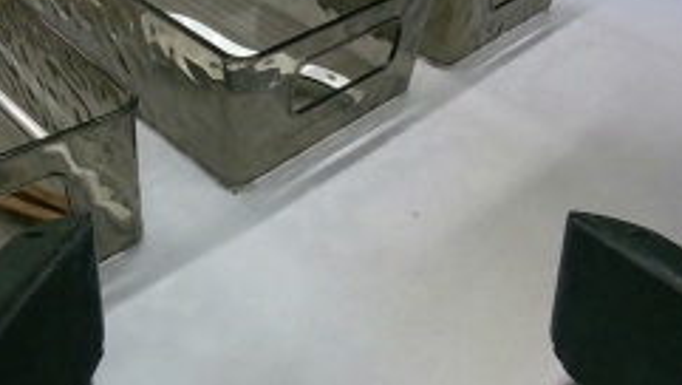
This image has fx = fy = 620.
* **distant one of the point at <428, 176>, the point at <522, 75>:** point at <522, 75>
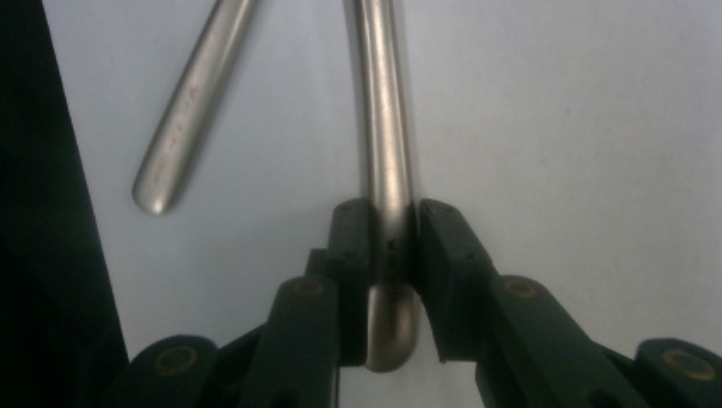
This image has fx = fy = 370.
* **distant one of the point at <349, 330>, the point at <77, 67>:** point at <77, 67>
